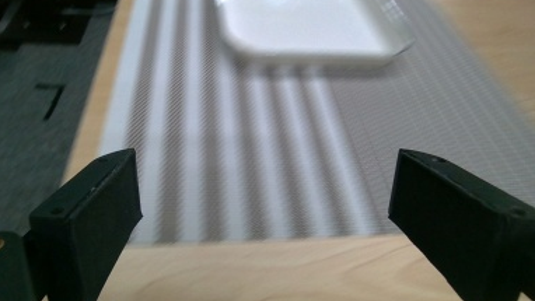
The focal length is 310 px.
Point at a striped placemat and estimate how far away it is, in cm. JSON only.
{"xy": [268, 143], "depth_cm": 18.9}
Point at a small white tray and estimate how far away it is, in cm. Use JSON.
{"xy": [296, 21], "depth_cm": 27.1}
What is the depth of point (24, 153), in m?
0.901
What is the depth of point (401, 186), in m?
0.084
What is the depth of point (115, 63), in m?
0.219
